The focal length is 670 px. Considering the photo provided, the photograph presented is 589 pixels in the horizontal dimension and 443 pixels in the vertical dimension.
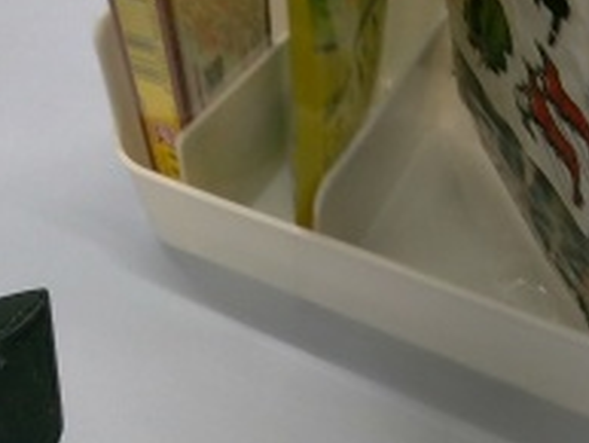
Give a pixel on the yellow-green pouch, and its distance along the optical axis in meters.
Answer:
[337, 47], 0.211 meters

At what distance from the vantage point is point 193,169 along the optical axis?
0.238 m

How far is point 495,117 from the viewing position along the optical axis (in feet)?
0.735

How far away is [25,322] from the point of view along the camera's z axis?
0.084 metres

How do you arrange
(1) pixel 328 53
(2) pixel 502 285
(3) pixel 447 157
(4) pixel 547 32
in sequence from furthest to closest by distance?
(3) pixel 447 157 > (2) pixel 502 285 > (1) pixel 328 53 > (4) pixel 547 32

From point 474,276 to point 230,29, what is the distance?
0.130m

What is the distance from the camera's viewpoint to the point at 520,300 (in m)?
0.249

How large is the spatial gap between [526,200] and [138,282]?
0.148 m

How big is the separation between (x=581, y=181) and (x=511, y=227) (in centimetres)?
9.8

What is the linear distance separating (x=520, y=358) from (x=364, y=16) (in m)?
0.125

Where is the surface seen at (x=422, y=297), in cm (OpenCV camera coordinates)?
(4.0, 2.4, 20.5)

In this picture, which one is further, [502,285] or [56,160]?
[56,160]

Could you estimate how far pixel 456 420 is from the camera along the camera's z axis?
21.8 cm

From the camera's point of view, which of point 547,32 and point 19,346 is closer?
point 19,346

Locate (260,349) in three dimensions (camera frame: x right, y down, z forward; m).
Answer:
(-0.012, 0.047, 0.239)

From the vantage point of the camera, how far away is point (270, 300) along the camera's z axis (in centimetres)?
25.5

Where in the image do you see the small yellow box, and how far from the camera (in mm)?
(184, 22), 217 mm

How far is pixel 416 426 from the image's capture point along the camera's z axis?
21.6 centimetres

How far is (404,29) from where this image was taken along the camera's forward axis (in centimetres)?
30.2
